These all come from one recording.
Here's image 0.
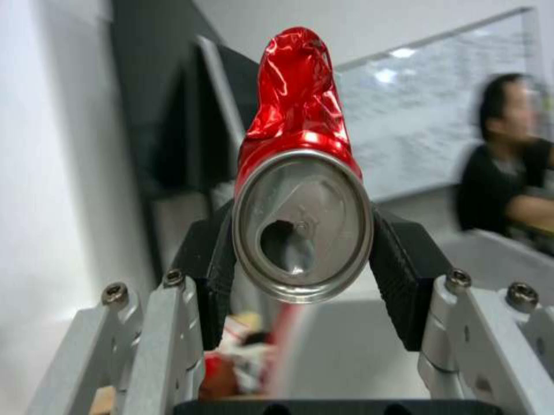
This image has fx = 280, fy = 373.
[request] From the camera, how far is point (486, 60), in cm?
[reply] about 204cm
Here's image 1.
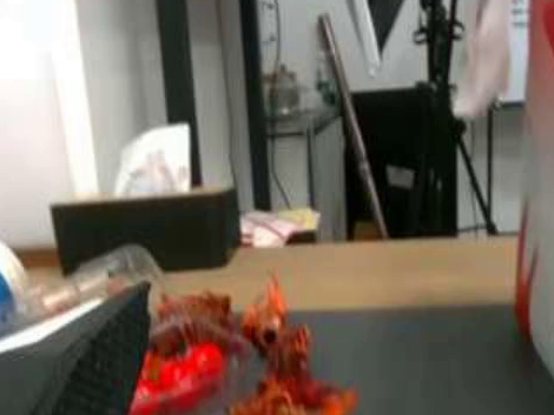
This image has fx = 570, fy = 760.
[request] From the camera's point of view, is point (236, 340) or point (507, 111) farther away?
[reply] point (507, 111)
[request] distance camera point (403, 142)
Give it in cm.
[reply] about 268cm
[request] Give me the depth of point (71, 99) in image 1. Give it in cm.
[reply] about 84cm
